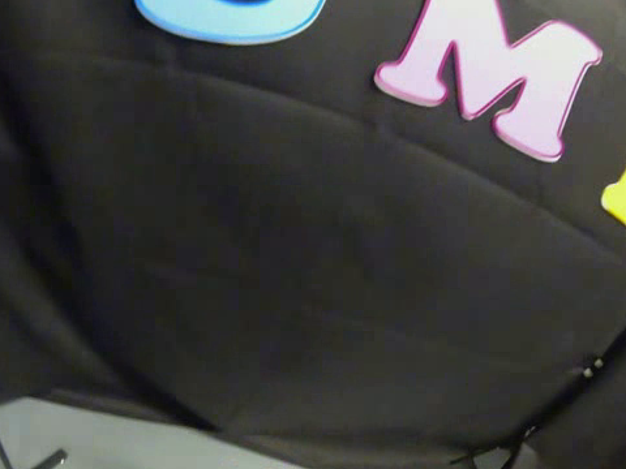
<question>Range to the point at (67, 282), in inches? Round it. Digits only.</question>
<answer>28</answer>
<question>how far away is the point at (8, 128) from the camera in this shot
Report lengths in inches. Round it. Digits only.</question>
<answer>22</answer>
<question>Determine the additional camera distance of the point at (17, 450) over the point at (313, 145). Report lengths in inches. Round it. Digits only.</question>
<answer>8</answer>
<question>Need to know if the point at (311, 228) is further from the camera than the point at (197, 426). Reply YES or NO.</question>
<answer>NO.</answer>
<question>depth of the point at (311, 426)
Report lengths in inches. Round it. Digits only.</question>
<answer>35</answer>
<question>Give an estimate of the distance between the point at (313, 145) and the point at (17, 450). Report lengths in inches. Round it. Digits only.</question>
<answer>46</answer>
